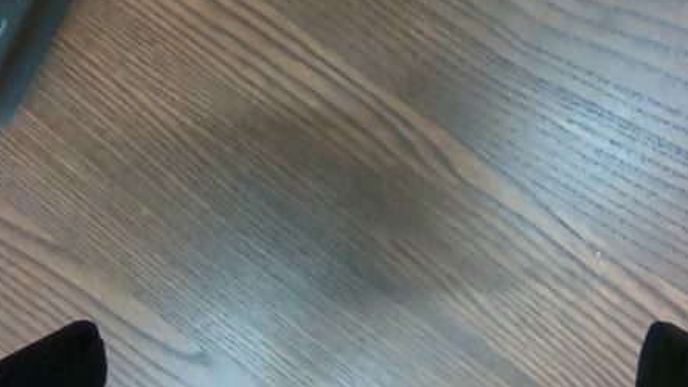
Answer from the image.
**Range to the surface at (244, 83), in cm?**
It's 23.8 cm away.

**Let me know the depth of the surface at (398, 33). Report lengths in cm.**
Around 22.4 cm.

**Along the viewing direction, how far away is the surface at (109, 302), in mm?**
270 mm.

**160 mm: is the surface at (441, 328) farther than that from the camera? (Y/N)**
Y

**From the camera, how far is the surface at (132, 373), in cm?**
Looks like 27.5 cm.

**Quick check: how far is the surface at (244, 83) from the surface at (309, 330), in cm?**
roughly 12.5 cm

